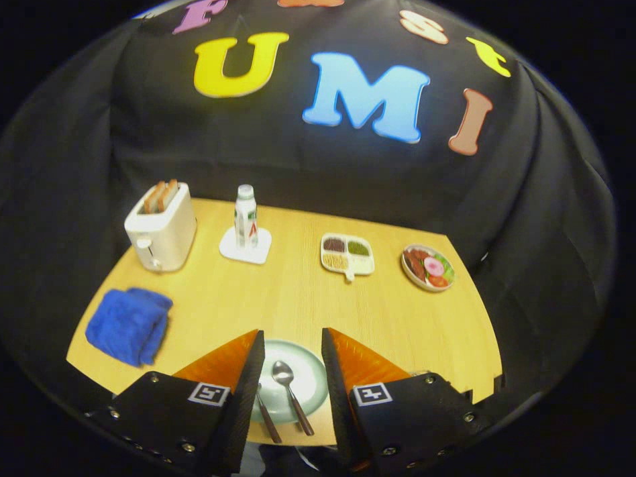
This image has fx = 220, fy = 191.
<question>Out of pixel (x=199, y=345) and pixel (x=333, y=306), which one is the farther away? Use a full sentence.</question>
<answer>For pixel (x=199, y=345) versus pixel (x=333, y=306), the deeper object is pixel (x=333, y=306).</answer>
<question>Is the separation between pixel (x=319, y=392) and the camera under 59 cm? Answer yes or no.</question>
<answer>Yes.</answer>
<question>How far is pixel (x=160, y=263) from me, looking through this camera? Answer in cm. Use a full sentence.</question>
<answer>The range from the camera to pixel (x=160, y=263) is 34 cm.</answer>
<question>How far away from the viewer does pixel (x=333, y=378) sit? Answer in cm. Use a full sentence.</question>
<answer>The distance between the lens and pixel (x=333, y=378) is 8 cm.</answer>
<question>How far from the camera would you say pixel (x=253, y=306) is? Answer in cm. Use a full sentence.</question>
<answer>The distance from the camera to pixel (x=253, y=306) comes out to 36 cm.</answer>
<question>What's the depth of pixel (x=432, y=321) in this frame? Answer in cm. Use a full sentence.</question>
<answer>The estimated depth of pixel (x=432, y=321) from the camera is 40 cm.</answer>
